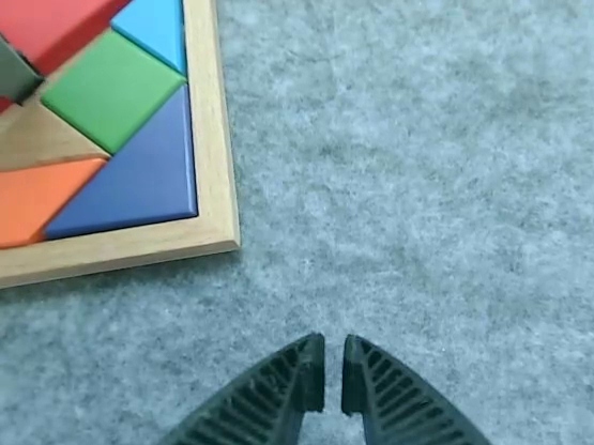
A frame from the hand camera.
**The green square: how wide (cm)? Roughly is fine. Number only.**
3

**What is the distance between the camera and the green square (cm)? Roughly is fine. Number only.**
16

